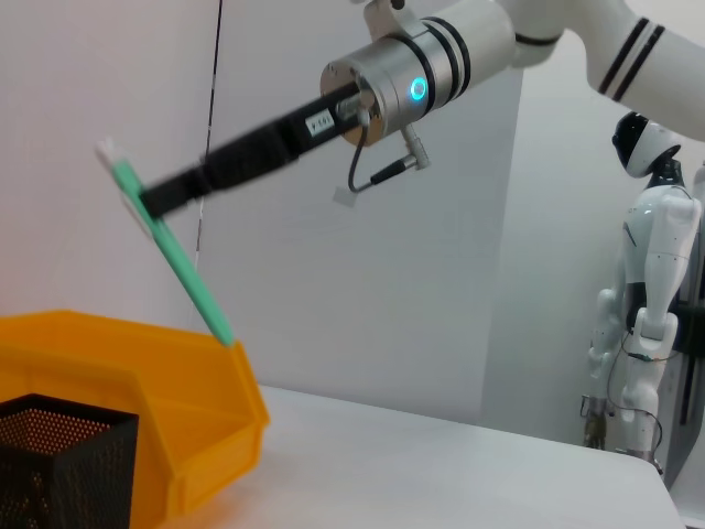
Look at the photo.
Q: Given 21 cm, is the point at (174, 473) nearer the camera than that? Yes or no?
A: no
Q: Given 100 cm, is the point at (539, 161) nearer the camera than that? Yes or no?
A: no
Q: Given 100 cm, is the point at (573, 186) nearer the camera than that? Yes or no?
A: no
